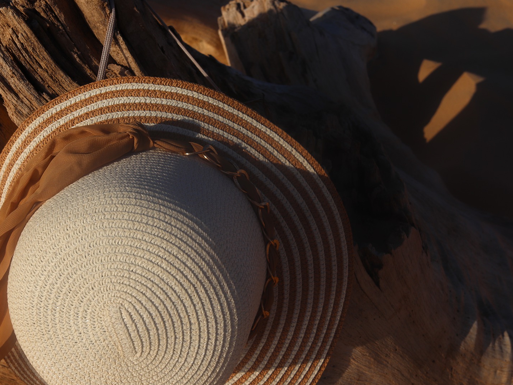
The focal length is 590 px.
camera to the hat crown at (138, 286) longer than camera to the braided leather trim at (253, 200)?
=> no
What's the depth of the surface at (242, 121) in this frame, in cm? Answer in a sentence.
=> The z-distance from the camera to the surface at (242, 121) is 45.3 centimetres.
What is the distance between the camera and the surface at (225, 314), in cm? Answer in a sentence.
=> The estimated depth of the surface at (225, 314) from the camera is 38.2 centimetres.
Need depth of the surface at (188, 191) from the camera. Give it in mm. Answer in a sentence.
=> The camera sees the surface at (188, 191) at a depth of 390 millimetres.
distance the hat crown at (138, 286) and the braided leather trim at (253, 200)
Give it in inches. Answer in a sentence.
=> The straight-line distance between the hat crown at (138, 286) and the braided leather trim at (253, 200) is 4.6 inches.
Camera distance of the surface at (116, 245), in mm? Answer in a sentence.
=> The depth of the surface at (116, 245) is 363 millimetres.
